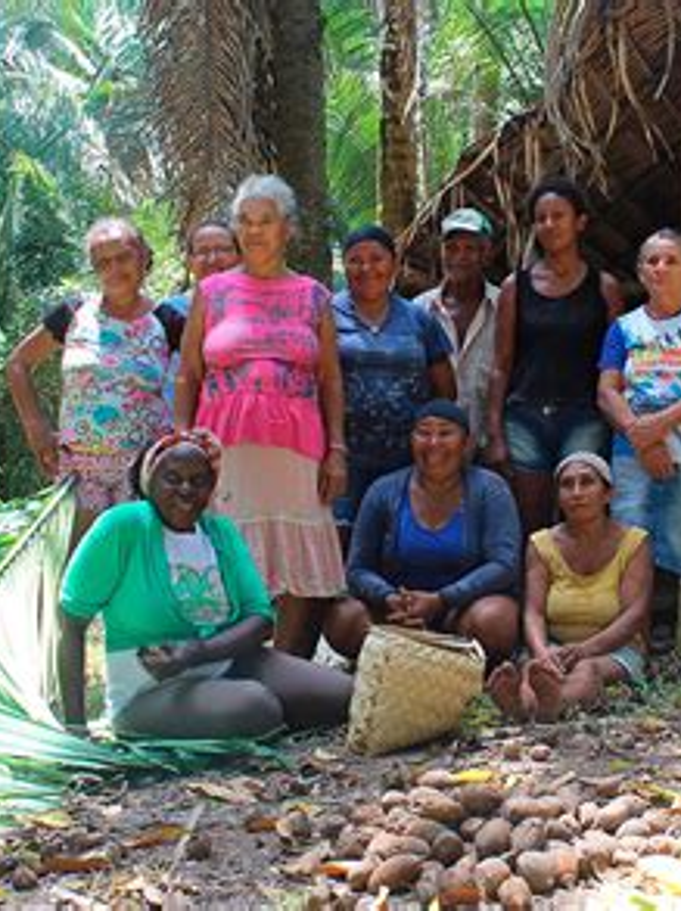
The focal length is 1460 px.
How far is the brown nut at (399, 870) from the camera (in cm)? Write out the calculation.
Edges: (371, 873), (421, 872)
True size ≈ 10.6 cm
Size in pixels = √((421 − 371)² + (873 − 872)²) = 50 px
Depth = focal length × true size / size in pixels = 1460 × 10.6 / 50 = 309.5 cm
